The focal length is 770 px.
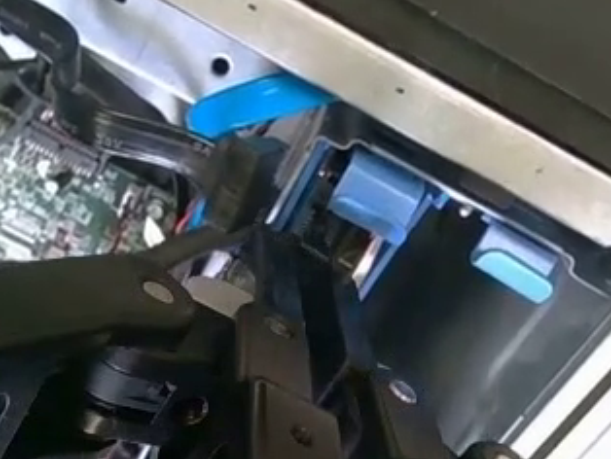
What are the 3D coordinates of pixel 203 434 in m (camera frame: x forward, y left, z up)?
(0.105, 0.014, -0.029)

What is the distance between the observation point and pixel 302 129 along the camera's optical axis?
159 millimetres

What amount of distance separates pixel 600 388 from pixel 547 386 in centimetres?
1.2

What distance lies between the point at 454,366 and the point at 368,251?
6.8 cm

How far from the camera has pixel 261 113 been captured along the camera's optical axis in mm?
144

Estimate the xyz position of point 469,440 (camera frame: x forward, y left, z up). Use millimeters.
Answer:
(194, -42, -54)

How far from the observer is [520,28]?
5.11 inches

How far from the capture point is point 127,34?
0.208 metres

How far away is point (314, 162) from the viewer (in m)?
0.159

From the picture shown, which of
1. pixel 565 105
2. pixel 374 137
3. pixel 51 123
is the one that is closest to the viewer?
pixel 565 105

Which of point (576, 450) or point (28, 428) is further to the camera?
point (576, 450)

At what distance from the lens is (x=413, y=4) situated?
0.426 feet

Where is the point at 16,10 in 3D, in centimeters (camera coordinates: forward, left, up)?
(17.0, 6.3, 4.7)

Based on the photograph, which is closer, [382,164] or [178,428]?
[178,428]

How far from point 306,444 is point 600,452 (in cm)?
29.5

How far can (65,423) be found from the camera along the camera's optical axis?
10.1 centimetres

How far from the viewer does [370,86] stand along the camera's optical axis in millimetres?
136

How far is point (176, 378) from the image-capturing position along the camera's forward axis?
10.6 cm

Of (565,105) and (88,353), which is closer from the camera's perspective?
(88,353)

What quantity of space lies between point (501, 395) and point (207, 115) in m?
0.101

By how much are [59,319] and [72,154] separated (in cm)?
22.4

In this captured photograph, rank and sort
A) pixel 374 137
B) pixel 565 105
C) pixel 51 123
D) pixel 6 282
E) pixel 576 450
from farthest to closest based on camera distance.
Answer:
pixel 576 450
pixel 51 123
pixel 374 137
pixel 565 105
pixel 6 282

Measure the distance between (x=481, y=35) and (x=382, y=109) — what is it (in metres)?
0.020
